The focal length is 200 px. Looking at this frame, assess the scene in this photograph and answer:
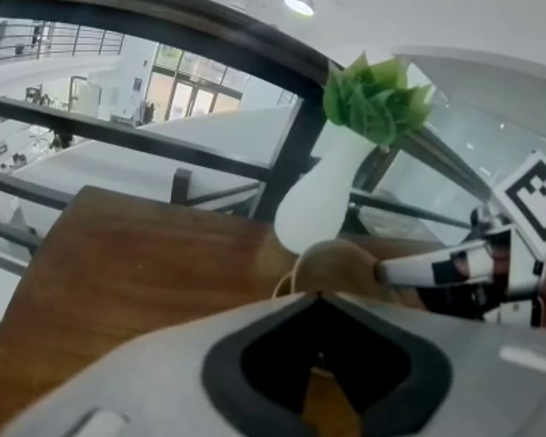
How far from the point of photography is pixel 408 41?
165.3 centimetres

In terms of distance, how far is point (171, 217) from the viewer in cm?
29.3

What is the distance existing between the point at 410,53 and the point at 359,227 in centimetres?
250.5

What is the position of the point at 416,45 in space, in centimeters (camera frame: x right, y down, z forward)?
(165.2, -209.4, 155.2)

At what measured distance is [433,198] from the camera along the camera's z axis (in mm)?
3196

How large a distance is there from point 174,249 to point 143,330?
106 millimetres

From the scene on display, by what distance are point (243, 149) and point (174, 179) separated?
714 mm

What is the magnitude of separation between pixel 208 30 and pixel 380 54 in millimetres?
3796

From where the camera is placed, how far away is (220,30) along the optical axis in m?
0.22

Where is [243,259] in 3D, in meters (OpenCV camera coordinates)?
(-0.040, 0.057, 0.287)

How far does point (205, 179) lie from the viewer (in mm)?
2068

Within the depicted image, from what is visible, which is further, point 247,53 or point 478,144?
point 478,144

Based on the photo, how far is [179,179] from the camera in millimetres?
1901

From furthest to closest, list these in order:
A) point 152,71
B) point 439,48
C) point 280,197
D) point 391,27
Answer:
1. point 152,71
2. point 391,27
3. point 439,48
4. point 280,197

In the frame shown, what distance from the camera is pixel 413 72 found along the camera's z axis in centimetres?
269.0

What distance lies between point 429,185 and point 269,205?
167.00 inches

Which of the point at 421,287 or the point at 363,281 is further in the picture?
the point at 363,281

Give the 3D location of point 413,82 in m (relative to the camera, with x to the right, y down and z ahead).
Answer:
(2.622, -2.617, 2.803)

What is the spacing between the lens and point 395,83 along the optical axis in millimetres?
170

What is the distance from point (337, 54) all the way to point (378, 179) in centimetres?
303.0

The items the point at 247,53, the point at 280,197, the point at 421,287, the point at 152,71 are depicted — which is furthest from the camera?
the point at 152,71

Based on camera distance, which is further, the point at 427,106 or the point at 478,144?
the point at 478,144

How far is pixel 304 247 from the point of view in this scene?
29.4 cm
